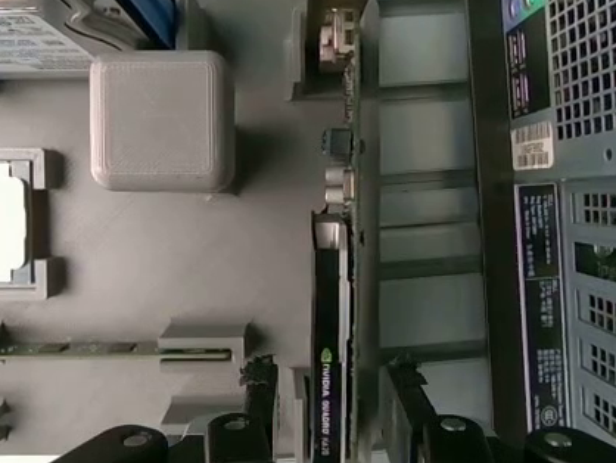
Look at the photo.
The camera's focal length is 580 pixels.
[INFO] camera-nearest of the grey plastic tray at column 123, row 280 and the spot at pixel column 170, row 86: spot at pixel column 170, row 86
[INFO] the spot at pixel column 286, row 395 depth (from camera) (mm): 264
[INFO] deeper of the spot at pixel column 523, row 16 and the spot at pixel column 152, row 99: spot at pixel column 523, row 16
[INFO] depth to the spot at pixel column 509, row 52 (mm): 243
